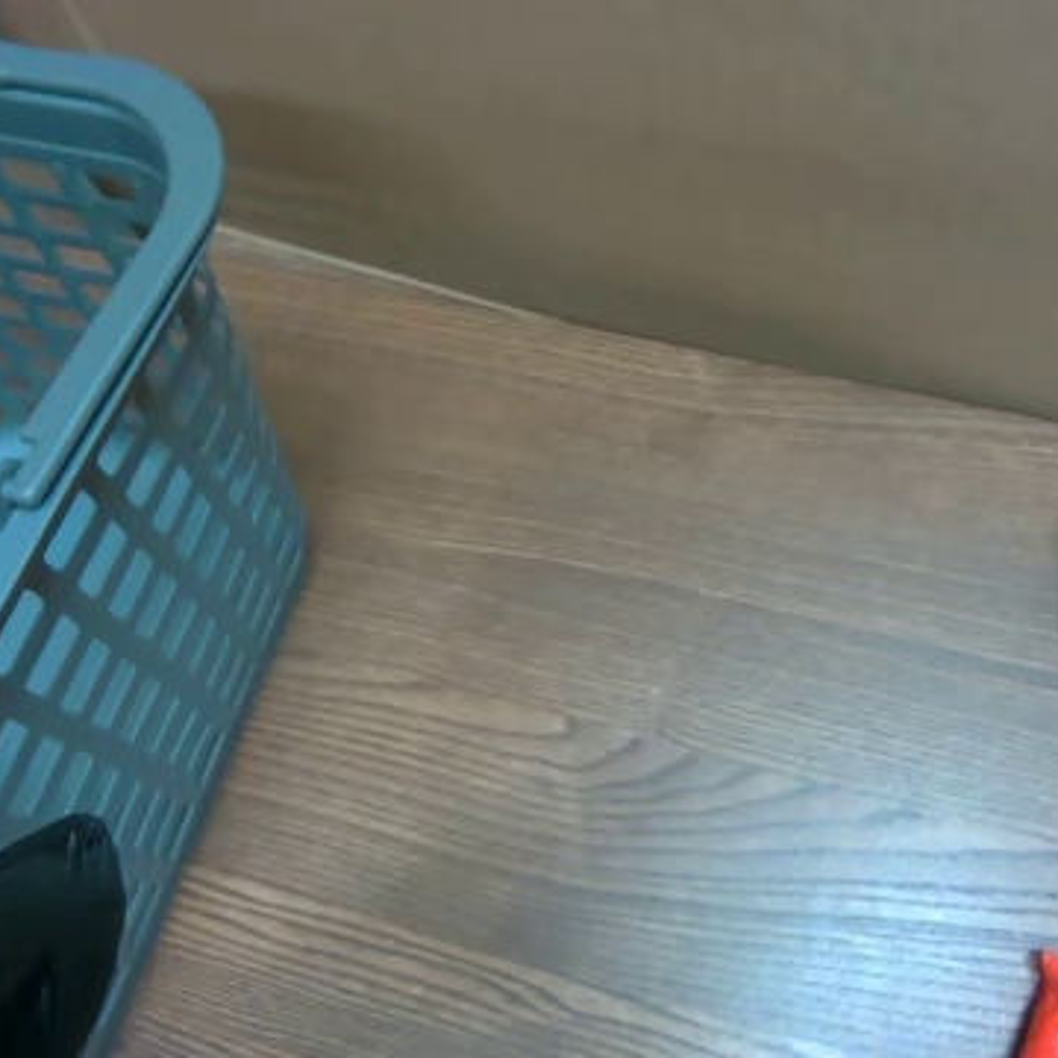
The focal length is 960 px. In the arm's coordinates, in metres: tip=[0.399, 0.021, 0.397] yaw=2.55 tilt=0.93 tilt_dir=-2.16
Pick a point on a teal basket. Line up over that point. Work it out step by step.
Teal basket: at (66, 612)
Going straight down, the gripper lands at: (610, 990)
Error right in the image ≈ -0.183 m
Error up in the image ≈ 0.107 m
Image right, in the arm's axes = (cos(yaw), sin(yaw)) = (cos(2.55), sin(2.55)) = (-0.830, 0.558)
Image up, in the arm's axes = (-sin(yaw), cos(yaw)) = (-0.558, -0.830)
Move = error right × image right + error up × image up = -0.183 × (-0.830, 0.558) + 0.107 × (-0.558, -0.830) = (0.092, -0.191) m
Target = tip + move = (0.399, 0.021) + (0.092, -0.191) = (0.491, -0.170) m
Length of the move = √(0.092² + (-0.191)²) = 0.212 m
Lined up before the move (within 0.02 m)? 0.212 ≥ 0.02, so no
